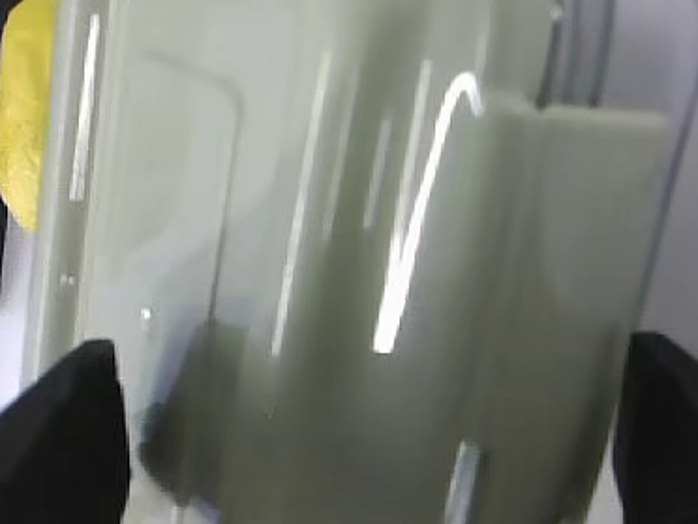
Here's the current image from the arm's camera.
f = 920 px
Tell me how far it is between the spot at pixel (524,213) and the spot at pixel (331,400). Give it in cm.
=> about 3cm
Tell me how far it is between the spot at pixel (17,523) and the spot at pixel (14,350). Give it in cm.
=> about 28cm
Tell me how far it is between the spot at pixel (226,179) and the spot at pixel (40,123). Give it in cm.
=> about 12cm
What's the camera's distance to the spot at pixel (40,123)? Give it in cm.
=> about 21cm
Find out if the spot at pixel (331,400) is farther than 7cm from the camera
=> yes
Find the depth of the spot at pixel (14,350). Give it in cm.
=> about 35cm
Camera-to-spot at pixel (226,179) range? Give it in cm.
=> about 11cm
Is the spot at pixel (483,357) less than 4cm away from where the picture was taken?
=> no
